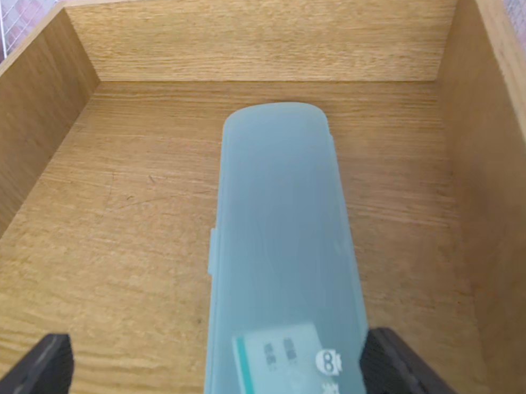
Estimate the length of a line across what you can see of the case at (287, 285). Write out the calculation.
Actual span ≈ 7.4 cm
Opposite edges: (211, 285), (360, 285)
Span in the image = 360 − 211 = 149 px
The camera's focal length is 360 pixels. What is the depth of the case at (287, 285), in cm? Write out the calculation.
Distance = focal length × actual span ÷ span in the image = 360 × 7.4 ÷ 149 = 17.9 cm
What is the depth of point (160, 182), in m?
0.27
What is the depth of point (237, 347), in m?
0.17
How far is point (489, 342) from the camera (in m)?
0.16
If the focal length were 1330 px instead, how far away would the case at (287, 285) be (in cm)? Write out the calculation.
Distance = focal length × actual span ÷ span in the image = 1330 × 7.4 ÷ 149 = 66.1 cm
